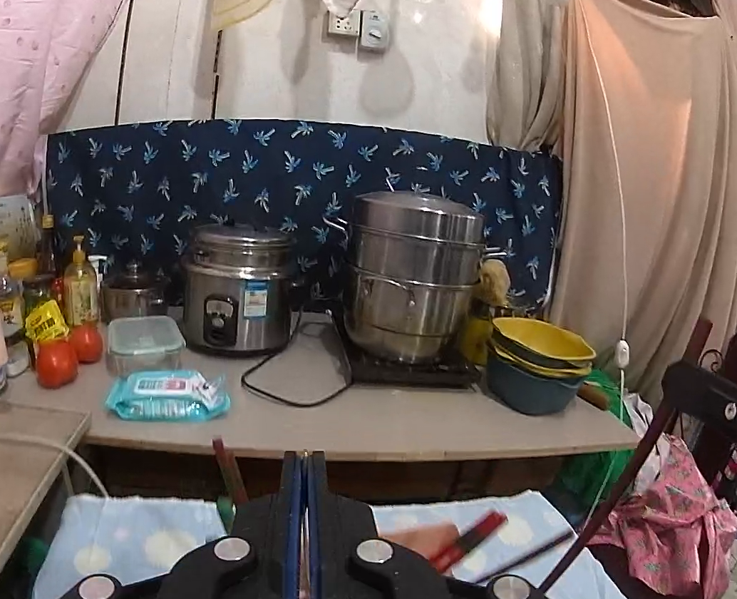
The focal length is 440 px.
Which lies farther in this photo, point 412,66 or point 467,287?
point 412,66

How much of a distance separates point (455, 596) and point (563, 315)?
1.25m

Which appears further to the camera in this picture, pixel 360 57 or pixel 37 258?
pixel 360 57

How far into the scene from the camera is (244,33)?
1045mm

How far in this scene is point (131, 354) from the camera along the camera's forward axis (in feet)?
2.27

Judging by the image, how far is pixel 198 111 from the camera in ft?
3.54

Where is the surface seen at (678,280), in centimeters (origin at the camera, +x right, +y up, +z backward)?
(97.0, 8.8, -111.2)

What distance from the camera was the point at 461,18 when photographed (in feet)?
3.79

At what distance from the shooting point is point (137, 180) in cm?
100.2

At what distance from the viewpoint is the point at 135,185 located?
100.7 cm

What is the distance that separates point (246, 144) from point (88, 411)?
73.8 centimetres

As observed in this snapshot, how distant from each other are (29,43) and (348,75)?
2.777ft

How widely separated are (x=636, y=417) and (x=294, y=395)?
0.92 m

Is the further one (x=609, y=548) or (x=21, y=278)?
(x=609, y=548)

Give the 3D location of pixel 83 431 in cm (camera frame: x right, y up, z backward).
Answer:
(-41.1, -18.5, -51.7)

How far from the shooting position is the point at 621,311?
119.0 centimetres

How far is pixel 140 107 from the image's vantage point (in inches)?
40.70
